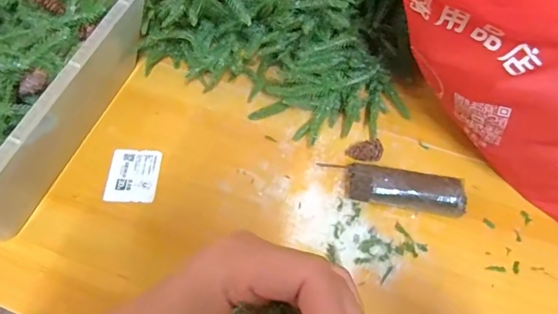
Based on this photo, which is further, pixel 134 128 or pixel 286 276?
pixel 134 128

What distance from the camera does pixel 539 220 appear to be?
0.446m

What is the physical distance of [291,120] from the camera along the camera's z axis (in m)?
0.496

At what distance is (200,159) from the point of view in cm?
46.5

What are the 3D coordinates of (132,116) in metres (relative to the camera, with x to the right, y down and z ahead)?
(-0.160, -0.044, 0.489)

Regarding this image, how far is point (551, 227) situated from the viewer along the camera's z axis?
443mm

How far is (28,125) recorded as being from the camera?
0.325 metres

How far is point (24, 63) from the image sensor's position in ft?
1.261

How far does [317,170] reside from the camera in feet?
1.527

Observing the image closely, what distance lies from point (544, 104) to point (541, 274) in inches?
6.44

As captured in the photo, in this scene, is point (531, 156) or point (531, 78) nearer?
point (531, 78)

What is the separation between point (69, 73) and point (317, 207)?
0.820ft

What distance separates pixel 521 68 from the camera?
13.55 inches

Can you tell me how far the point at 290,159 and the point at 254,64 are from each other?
13.5 cm

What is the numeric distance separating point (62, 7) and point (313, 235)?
0.349 m

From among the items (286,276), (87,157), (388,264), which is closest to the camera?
(286,276)

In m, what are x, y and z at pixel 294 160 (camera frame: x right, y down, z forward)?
(0.017, 0.004, 0.471)

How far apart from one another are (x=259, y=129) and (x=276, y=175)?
5.9 cm

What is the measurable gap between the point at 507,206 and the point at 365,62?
0.210 meters

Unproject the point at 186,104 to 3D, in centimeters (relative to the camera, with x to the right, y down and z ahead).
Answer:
(-10.4, -6.0, 50.4)

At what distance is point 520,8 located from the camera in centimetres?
30.1

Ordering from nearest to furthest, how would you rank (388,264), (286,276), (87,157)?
(286,276)
(388,264)
(87,157)

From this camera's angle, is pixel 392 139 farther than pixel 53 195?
Yes
